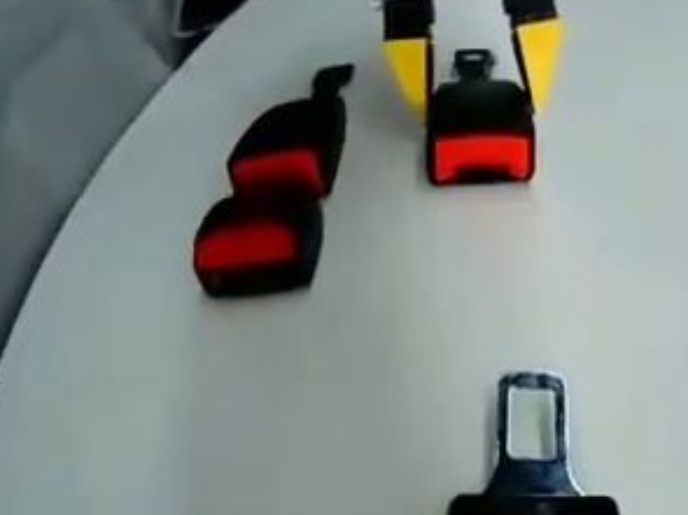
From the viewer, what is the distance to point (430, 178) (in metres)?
0.23

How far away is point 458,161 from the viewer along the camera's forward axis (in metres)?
0.21

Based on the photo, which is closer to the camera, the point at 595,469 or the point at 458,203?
the point at 595,469

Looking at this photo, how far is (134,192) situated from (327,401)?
21.3cm

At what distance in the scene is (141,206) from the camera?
0.938 feet

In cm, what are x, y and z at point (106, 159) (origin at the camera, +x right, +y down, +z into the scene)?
(-19.3, -8.3, 35.4)

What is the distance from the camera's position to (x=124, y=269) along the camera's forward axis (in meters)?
0.25

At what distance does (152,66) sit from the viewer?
43.4 centimetres

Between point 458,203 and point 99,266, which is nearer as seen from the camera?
point 458,203

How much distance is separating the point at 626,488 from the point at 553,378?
42mm

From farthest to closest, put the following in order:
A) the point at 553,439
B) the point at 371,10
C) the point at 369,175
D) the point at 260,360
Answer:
the point at 371,10, the point at 369,175, the point at 260,360, the point at 553,439

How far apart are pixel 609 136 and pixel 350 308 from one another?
0.561ft

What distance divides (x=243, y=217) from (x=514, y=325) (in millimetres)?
113

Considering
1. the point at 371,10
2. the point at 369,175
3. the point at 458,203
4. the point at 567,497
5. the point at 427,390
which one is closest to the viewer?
the point at 567,497

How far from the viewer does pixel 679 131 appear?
9.16 inches

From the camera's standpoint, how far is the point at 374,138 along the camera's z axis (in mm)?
271

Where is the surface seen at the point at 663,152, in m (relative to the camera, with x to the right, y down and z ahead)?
(0.164, -0.065, 0.221)

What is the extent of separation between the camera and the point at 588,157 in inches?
8.91

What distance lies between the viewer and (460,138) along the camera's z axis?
0.684 ft

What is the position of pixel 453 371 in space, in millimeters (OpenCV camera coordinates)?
(37, 39, 160)

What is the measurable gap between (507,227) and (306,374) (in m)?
0.10

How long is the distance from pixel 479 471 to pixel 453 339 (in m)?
0.05

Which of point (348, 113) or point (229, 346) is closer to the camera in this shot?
point (229, 346)
